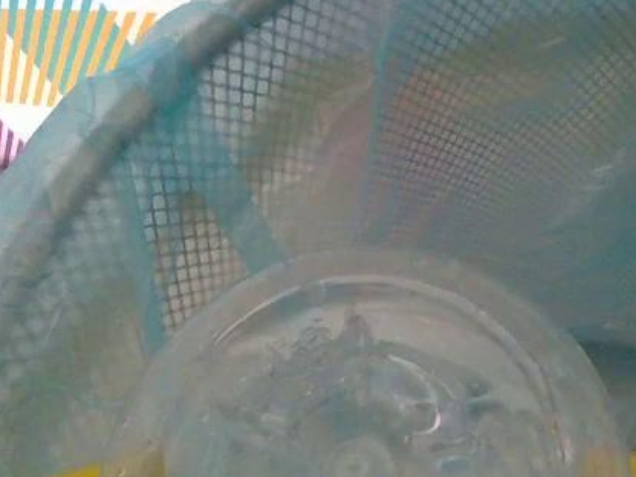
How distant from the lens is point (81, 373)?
0.111 m

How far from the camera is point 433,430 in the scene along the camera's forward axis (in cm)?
7.6

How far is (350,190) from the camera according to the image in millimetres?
150

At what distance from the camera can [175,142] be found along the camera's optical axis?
4.54 inches

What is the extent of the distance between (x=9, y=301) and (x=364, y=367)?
62mm

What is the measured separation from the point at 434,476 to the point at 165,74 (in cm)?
8.4

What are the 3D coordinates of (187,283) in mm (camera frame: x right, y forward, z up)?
(-26, 123, -9)

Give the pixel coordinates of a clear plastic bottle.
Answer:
(361, 439)

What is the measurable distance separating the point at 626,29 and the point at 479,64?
37mm

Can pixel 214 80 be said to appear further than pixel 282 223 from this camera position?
No

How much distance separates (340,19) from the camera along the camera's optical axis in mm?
124

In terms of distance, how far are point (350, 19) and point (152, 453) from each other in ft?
0.299

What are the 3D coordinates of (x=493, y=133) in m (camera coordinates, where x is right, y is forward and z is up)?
(0.048, 0.163, 0.029)

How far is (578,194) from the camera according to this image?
0.618 feet

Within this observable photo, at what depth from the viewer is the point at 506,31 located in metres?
0.141

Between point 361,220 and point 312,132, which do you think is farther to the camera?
point 361,220

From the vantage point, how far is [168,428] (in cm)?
7.9

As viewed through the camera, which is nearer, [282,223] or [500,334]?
[500,334]
